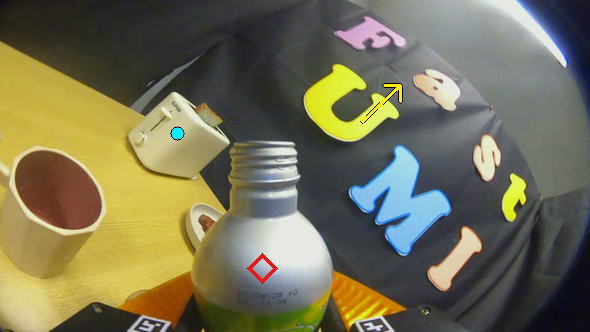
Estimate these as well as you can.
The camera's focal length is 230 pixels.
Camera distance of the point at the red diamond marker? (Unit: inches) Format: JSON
{"value_in": 2.9}
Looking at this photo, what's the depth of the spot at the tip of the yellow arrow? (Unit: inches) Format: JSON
{"value_in": 31.7}
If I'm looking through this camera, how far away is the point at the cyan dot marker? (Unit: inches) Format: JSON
{"value_in": 15.9}
